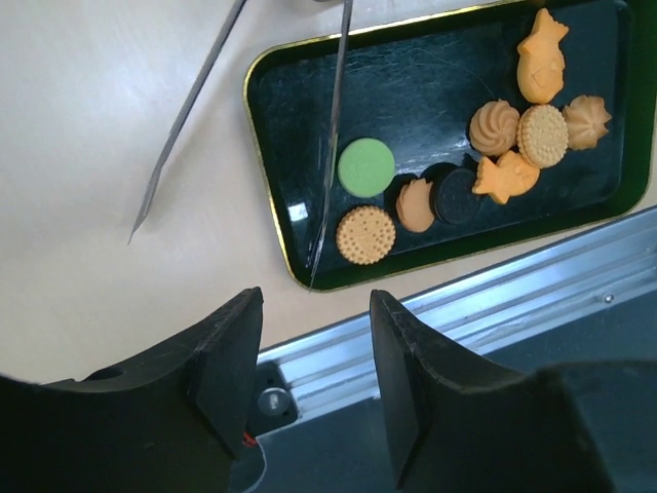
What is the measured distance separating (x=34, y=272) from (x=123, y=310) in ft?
0.227

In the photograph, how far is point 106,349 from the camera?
0.334 metres

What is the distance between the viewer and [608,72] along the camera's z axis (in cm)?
31.9

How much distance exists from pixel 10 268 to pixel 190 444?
310mm

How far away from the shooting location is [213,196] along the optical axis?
0.306 meters

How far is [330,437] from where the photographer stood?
1.327ft

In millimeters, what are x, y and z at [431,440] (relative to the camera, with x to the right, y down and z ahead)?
(16, 30, 63)

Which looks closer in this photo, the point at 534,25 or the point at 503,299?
the point at 534,25

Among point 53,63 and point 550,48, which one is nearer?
point 53,63

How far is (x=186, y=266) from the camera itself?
32.1cm

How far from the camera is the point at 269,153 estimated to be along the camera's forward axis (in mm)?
298

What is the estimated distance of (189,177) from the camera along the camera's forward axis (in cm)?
29.8

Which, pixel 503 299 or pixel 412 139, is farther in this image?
pixel 503 299

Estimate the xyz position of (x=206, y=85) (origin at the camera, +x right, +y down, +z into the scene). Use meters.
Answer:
(-0.087, -0.116, 0.279)

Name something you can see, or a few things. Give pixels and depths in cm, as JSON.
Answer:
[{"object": "dark round", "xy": [458, 197], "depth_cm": 31.3}, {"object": "green round", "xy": [368, 166], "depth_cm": 30.5}, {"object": "tan round", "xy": [365, 234], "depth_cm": 31.9}, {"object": "swirl", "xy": [494, 124], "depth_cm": 30.5}, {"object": "orange fish", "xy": [540, 58], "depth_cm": 29.1}, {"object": "star", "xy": [506, 177], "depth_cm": 31.3}]

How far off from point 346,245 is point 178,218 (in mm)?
132

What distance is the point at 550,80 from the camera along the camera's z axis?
296mm

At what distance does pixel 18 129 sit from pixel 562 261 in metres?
0.455
